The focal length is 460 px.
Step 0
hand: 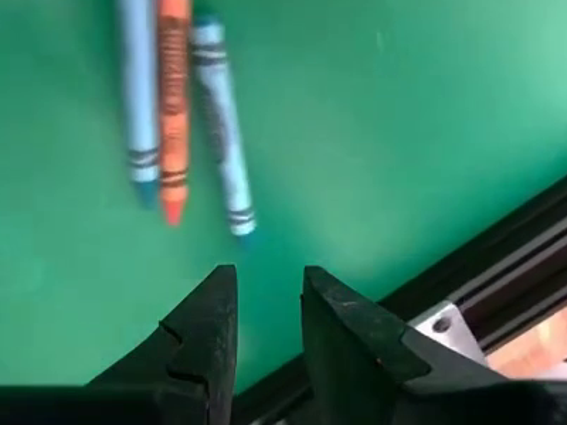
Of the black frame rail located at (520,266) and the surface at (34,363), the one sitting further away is the black frame rail located at (520,266).
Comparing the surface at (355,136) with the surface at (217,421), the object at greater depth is the surface at (355,136).
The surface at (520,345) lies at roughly 11.7 in from the camera.
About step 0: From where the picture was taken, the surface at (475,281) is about 9.2 in away.
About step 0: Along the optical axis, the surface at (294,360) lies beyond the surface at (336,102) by 2.9 in.
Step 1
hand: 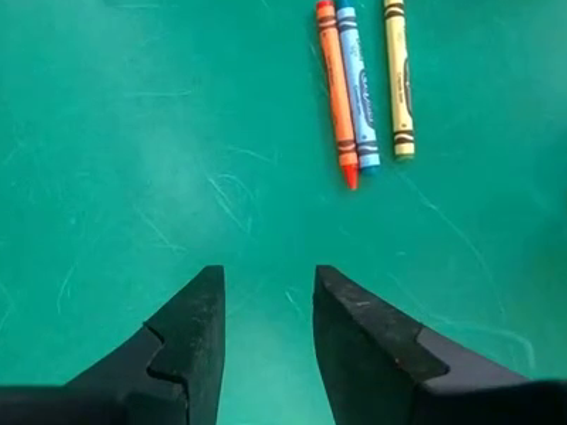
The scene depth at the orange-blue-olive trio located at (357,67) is 8.8 in.
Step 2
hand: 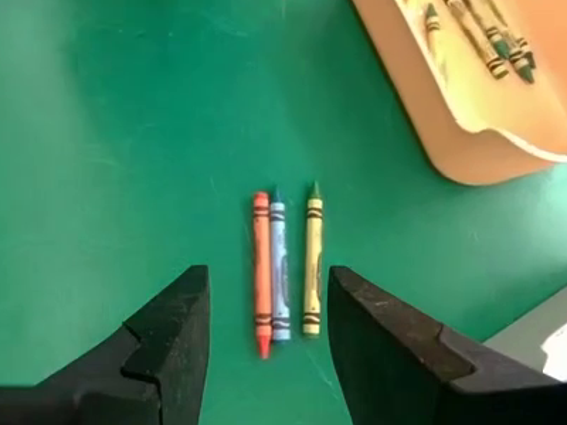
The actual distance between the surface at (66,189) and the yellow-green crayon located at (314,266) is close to 5.8 in.
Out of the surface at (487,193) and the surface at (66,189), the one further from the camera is the surface at (487,193).
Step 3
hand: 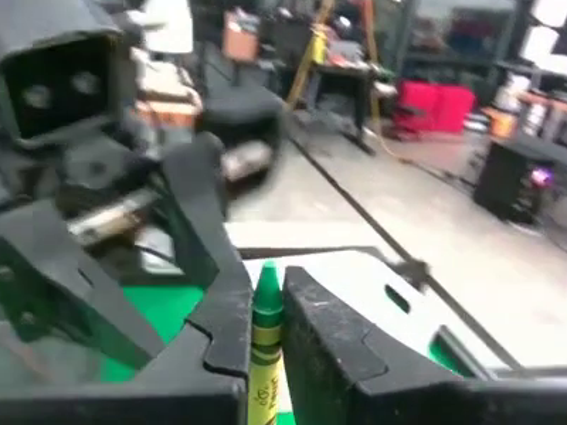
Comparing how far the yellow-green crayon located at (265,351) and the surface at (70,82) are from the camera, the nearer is the yellow-green crayon located at (265,351).
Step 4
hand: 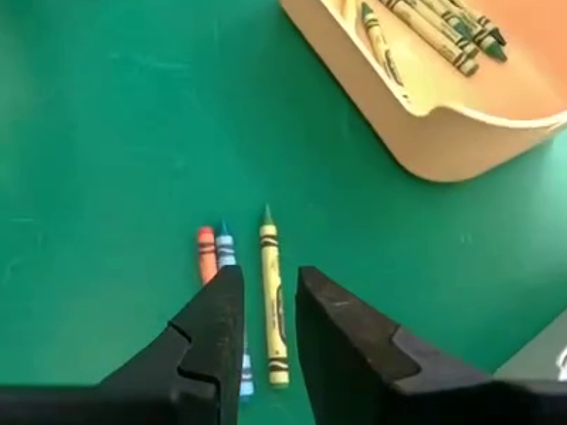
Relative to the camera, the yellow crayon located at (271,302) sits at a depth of 8.8 in.
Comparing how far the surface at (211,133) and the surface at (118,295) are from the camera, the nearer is the surface at (118,295).
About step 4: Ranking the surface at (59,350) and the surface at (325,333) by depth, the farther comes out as the surface at (59,350).
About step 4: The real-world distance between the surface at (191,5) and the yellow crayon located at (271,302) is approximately 8.2 in.
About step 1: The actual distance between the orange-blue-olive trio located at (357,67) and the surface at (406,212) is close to 2.9 in.
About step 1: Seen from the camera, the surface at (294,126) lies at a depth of 9.0 in.
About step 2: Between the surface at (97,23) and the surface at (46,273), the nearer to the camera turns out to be the surface at (46,273).
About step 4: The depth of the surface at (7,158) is 9.7 in.
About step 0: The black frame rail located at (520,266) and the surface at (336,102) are 5.4 in apart.
